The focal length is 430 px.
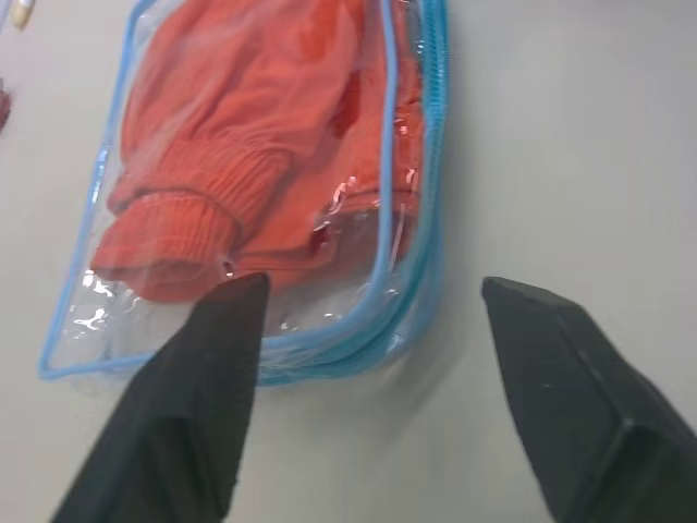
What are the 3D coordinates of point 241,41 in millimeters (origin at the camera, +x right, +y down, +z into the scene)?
(-43, -89, 170)

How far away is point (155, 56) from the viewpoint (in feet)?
0.63

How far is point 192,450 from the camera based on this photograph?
6.1 centimetres

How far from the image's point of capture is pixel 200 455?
62 millimetres

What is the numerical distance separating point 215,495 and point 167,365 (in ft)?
0.07

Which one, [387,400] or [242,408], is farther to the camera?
[387,400]

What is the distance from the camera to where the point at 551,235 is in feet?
0.47

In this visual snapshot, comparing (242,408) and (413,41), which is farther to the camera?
(413,41)

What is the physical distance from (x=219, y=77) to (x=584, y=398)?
0.16 meters

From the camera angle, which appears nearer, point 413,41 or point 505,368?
point 505,368

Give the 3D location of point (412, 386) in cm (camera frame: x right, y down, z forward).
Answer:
(2.2, 4.2, 14.8)

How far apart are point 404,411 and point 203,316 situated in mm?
94

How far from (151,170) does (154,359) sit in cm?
10.9

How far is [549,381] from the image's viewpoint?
0.07 m

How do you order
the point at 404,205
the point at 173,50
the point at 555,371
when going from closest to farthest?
the point at 555,371, the point at 404,205, the point at 173,50

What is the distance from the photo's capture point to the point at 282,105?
15.7 cm

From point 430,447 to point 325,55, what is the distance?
0.458ft

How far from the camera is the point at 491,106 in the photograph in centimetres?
16.6

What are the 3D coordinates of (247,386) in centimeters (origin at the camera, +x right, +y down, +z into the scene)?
(-1.9, 2.3, 8.0)

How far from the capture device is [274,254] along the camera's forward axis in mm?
148

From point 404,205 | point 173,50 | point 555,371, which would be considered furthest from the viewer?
point 173,50

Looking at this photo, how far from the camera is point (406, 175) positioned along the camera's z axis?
0.419 feet
